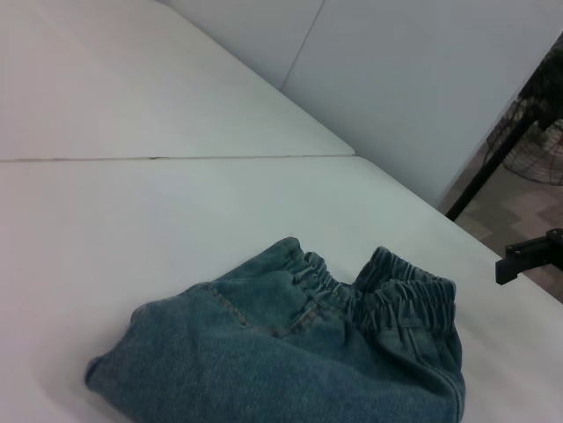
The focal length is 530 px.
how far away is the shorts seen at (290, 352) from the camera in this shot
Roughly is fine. 35 cm.
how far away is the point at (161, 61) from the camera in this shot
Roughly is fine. 85 cm.
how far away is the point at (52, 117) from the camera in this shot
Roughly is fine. 53 cm.
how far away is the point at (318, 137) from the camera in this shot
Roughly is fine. 90 cm.
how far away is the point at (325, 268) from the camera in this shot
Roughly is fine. 49 cm.
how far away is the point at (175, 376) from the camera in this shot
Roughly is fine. 31 cm.
